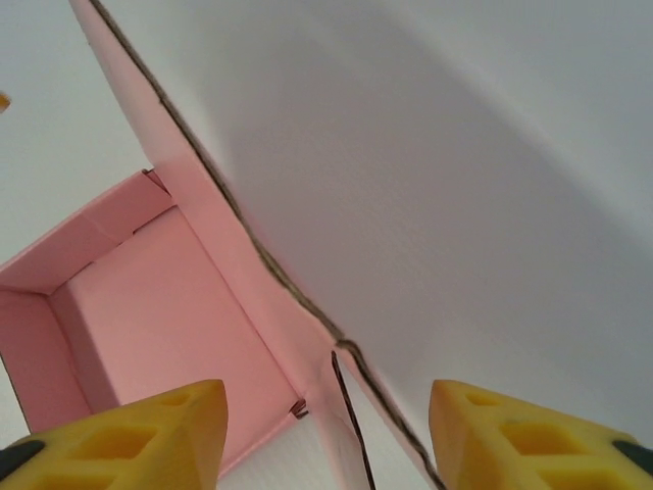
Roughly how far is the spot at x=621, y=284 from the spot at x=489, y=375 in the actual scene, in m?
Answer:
Estimated: 0.085 m.
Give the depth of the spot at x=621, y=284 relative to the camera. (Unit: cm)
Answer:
The camera is 20.6 cm from the spot at x=621, y=284.
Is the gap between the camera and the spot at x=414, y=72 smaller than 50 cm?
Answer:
Yes.
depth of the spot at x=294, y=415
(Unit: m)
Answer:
The depth is 0.202 m.
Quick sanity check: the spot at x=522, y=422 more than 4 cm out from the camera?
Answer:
Yes.
